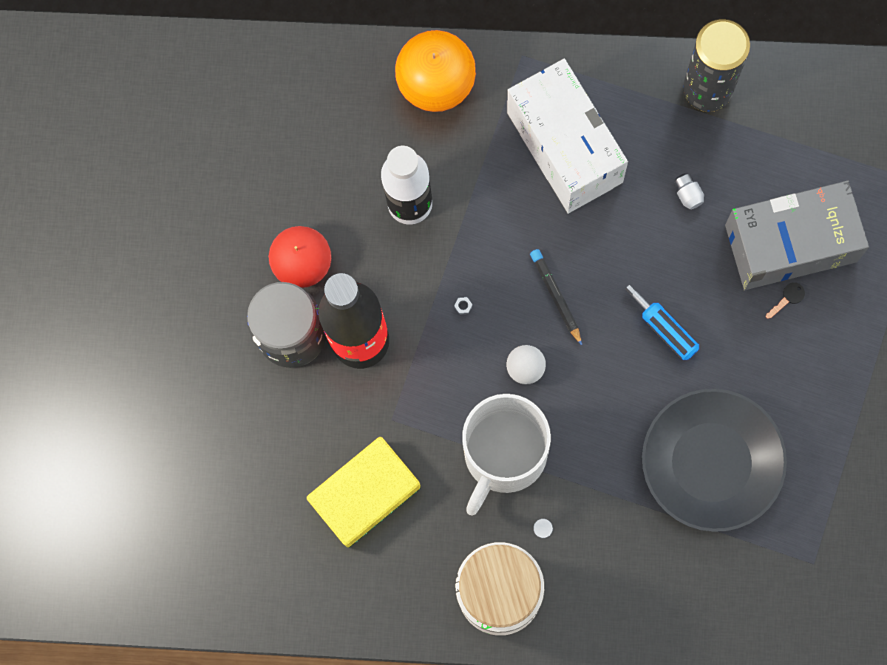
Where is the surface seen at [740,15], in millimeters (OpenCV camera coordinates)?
(395, -422, 2342)

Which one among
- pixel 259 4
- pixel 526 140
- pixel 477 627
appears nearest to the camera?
pixel 477 627

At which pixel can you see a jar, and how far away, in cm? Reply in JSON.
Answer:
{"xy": [500, 588], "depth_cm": 165.2}

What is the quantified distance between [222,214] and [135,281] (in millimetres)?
115

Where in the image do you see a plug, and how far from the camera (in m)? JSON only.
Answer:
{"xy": [689, 191], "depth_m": 1.824}

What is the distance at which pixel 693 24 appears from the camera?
2379 mm

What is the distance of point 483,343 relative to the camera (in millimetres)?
1822

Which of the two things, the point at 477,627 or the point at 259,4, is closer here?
the point at 477,627

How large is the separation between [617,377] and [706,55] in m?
0.34

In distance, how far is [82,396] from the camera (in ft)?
5.99

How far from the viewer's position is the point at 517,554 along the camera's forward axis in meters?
1.66

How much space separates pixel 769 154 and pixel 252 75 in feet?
1.83

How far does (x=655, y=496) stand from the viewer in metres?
1.76

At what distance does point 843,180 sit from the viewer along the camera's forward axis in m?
1.85

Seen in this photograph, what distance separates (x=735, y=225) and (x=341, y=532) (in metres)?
0.51

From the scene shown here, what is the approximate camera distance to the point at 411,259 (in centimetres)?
184.3

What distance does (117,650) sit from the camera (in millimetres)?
2691

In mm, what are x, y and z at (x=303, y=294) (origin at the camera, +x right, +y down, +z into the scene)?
(-139, -38, 1741)

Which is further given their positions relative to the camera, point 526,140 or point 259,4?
point 259,4
